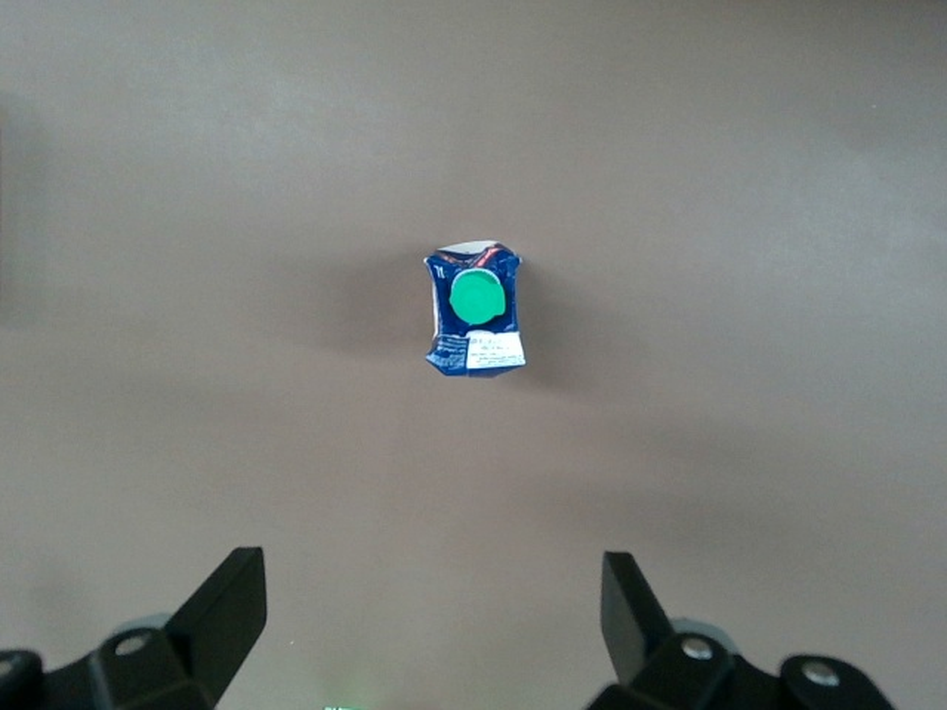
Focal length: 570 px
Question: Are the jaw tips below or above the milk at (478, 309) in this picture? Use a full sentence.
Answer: The jaw tips appear below the milk at (478, 309) in the picture.

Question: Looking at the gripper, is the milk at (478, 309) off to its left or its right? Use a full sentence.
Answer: To center on the milk at (478, 309), the arm must translate right.

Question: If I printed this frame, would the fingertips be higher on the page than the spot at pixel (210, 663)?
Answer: Yes.

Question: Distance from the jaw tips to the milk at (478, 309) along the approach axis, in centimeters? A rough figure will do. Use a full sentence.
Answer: The along-axis distance from the fingertips to the milk at (478, 309) works out to 20 cm.

